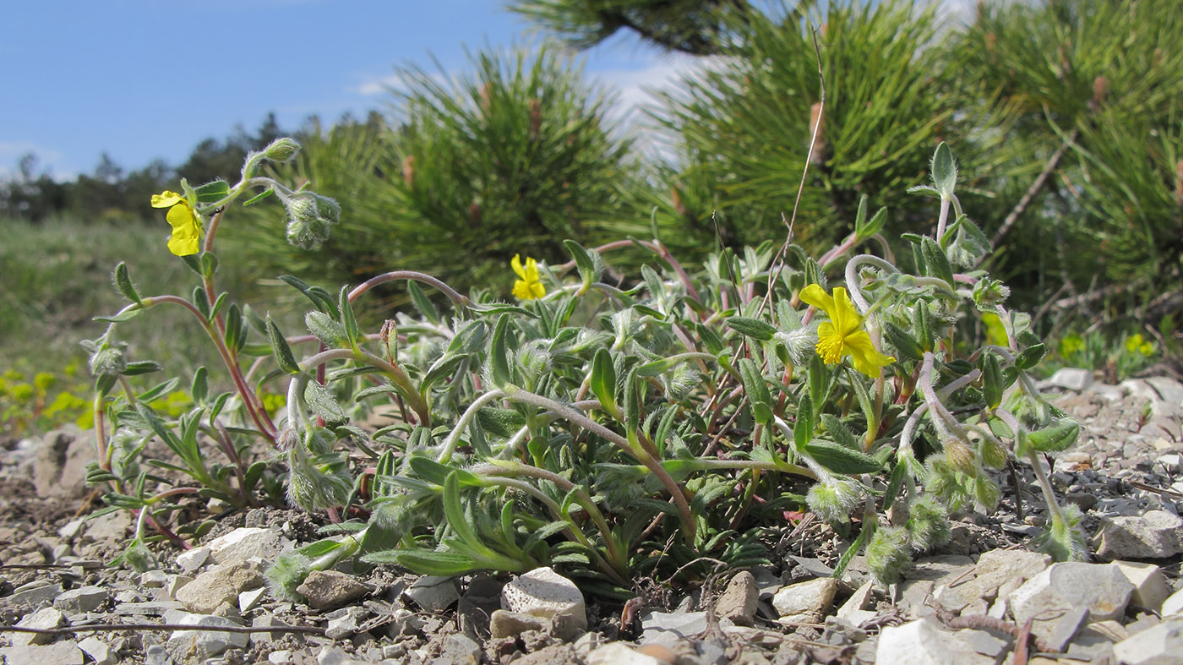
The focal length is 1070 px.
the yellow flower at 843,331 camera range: 8.2 in
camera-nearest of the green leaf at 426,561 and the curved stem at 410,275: the green leaf
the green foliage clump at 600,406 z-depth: 8.8 in
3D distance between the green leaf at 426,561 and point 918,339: 4.3 in
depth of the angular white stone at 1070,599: 7.5 in
